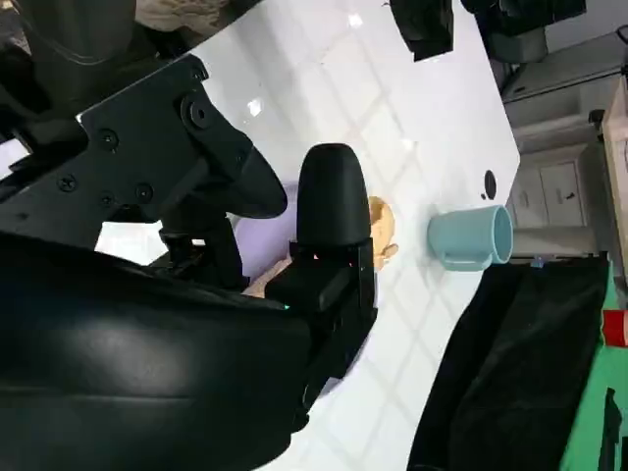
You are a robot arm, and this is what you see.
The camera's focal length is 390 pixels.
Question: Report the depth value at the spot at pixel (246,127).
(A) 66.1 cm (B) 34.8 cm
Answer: B

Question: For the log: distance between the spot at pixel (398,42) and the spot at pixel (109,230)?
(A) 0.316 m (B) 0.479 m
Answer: B

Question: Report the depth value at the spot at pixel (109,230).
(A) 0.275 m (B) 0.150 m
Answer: A

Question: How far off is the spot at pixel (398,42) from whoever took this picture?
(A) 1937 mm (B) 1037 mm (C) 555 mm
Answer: C

